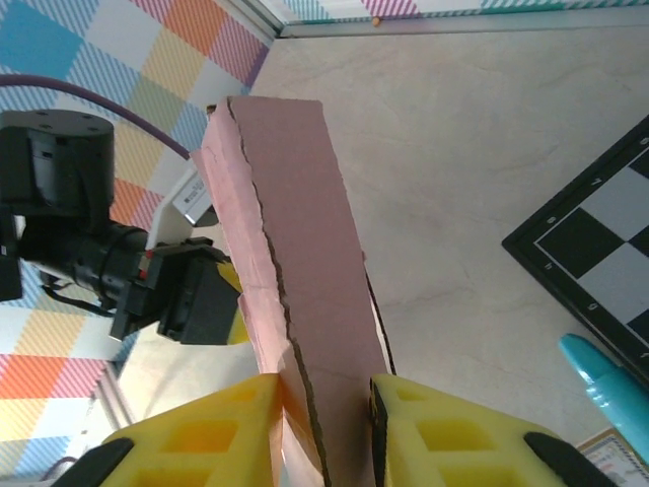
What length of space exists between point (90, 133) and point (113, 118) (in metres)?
0.45

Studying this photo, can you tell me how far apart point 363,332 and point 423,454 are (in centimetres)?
3.4

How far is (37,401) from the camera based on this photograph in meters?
0.73

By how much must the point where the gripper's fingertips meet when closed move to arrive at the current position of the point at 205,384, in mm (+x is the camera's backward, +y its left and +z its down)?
(-484, 168, 167)

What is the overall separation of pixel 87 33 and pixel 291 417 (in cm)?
69.7

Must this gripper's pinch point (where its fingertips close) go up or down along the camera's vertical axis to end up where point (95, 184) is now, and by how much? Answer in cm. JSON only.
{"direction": "up", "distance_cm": 7.7}

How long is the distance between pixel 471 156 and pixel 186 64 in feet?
1.75

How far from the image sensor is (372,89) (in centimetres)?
52.5

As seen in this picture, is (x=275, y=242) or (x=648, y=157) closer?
(x=275, y=242)

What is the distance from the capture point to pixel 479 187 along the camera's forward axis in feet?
1.29

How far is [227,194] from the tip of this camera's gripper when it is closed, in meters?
0.05

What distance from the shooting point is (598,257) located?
0.28 m

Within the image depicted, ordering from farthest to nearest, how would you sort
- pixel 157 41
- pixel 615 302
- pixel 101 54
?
pixel 157 41 > pixel 101 54 > pixel 615 302

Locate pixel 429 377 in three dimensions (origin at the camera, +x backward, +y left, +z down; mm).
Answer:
(-372, -103, 125)

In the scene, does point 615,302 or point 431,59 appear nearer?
point 615,302

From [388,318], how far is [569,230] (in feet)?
0.62

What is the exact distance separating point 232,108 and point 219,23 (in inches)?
29.20

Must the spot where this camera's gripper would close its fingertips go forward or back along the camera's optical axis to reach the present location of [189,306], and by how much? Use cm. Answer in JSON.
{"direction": "forward", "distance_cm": 18.2}

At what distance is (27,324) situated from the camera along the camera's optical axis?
672 mm

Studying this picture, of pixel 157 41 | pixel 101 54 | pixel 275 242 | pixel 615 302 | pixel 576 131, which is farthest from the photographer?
pixel 157 41

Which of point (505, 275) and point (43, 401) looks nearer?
point (505, 275)

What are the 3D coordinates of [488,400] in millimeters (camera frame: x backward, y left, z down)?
(-335, -143, 131)

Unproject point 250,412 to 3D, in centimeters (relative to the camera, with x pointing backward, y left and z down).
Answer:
(-7.2, 1.3, 3.1)

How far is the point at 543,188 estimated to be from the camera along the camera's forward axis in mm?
354

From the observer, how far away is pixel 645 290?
25.6 cm

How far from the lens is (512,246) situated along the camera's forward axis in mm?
317

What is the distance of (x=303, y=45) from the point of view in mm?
655
